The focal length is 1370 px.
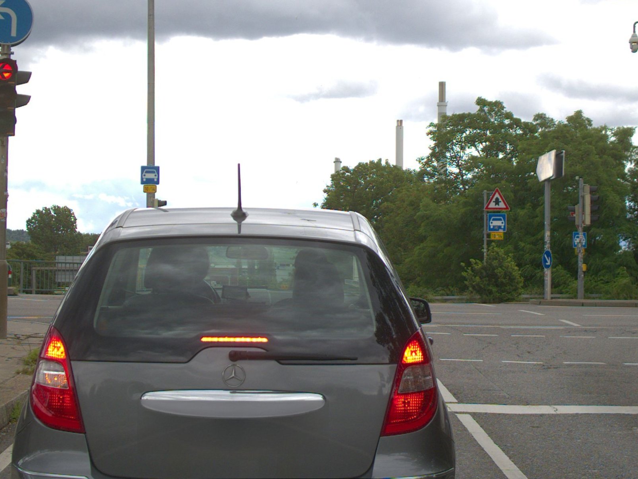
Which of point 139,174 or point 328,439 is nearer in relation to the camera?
point 328,439

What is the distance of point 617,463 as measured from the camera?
29.1 ft

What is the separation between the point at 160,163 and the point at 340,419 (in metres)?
41.6

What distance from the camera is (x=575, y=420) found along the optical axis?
36.0ft

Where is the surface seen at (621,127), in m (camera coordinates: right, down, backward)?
(13.44, -4.96, -60.75)

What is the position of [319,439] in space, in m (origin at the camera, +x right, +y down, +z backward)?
(0.00, 0.74, -5.06)

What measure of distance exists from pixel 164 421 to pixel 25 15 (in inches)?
434

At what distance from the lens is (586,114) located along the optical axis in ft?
200

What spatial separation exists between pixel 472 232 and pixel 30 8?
47190 mm

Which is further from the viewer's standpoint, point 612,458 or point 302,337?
point 612,458

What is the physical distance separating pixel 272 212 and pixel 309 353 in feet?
3.22

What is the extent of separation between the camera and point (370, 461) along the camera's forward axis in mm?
5033

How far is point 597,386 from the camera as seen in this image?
13219mm

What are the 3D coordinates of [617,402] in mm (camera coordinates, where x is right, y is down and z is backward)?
(2627, 1427, -12034)

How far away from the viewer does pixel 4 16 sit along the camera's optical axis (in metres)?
15.3

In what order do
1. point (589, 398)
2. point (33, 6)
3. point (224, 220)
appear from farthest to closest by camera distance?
1. point (33, 6)
2. point (589, 398)
3. point (224, 220)

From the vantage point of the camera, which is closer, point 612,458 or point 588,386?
point 612,458

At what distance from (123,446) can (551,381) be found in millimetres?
9406

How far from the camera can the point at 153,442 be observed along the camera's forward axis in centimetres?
505

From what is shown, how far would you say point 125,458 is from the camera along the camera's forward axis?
5039mm

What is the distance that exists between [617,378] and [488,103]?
6222 centimetres

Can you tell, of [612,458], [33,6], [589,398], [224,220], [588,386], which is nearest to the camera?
[224,220]

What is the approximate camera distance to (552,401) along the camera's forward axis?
1212cm
